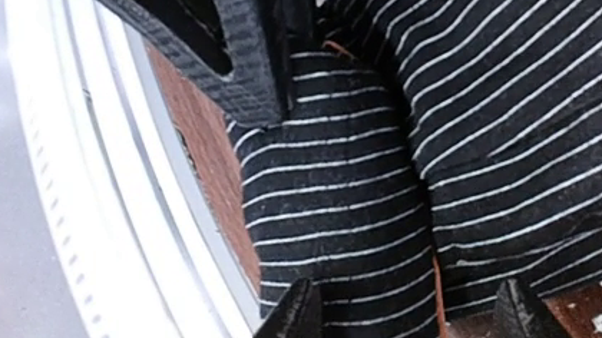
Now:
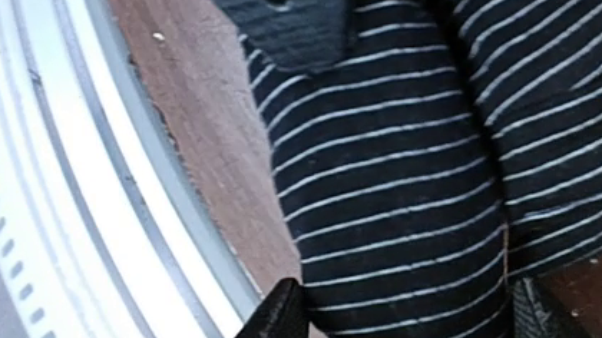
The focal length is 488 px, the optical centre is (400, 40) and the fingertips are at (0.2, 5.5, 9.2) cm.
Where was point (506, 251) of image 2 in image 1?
[440, 291]
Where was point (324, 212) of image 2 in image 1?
[272, 250]
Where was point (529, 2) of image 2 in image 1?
[459, 65]
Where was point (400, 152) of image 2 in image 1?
[325, 208]
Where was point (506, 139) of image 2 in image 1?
[435, 194]
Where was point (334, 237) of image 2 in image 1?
[280, 271]
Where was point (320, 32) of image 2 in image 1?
[259, 99]
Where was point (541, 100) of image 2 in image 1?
[461, 164]
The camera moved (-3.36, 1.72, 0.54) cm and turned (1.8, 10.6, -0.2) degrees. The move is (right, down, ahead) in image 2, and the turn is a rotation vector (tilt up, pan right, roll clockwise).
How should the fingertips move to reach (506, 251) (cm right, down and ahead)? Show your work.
Match in image 1: (440, 291)
Lens distortion: large, but it has little effect on this depth
With the camera's turn undone = (440, 291) rotated by (-1.8, -10.6, 0.2) degrees = (348, 311)
Parallax in x = 348 - 506 = -158 px
Pixels from centre = 348 - 400 = -52 px
Depth = (focal length × move right - pixels from centre × move ahead) / parallax = (488 × (-3.36) - (-52) × 0.54) / (-158) = (-1639.68 - (-28.08)) / (-158) = -1611.6 / (-158) = 10.2 cm
Right of the camera ≈ 2.4 cm
Down from the camera ≈ 4.8 cm
From the fingertips = (right, down, depth) - fingertips = (2.4, 4.8, 10.2) - (0.2, 5.5, 9.2) = (2.2, -0.7, 1.0) cm
Between the fingers? maybe
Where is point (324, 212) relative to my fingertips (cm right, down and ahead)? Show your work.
Match in image 1: (272, 250)
Lens distortion: large, but it has little effect on this depth
With the camera's turn undone = (272, 250) rotated by (-1.8, -10.6, 0.2) degrees = (166, 283)
Parallax in x = 166 - 324 = -158 px
Pixels from centre = 166 - 400 = -234 px
Depth = (focal length × move right - pixels from centre × move ahead) / parallax = (488 × (-3.36) - (-234) × 0.54) / (-158) = (-1639.68 - (-126.36)) / (-158) = -1513.32 / (-158) = 9.6 cm
Right of the camera ≈ -1.6 cm
Down from the camera ≈ 3.5 cm
From the fingertips = (right, down, depth) - fingertips = (-1.6, 3.5, 9.6) - (0.2, 5.5, 9.2) = (-1.8, -2.0, 0.4) cm
Between the fingers? maybe
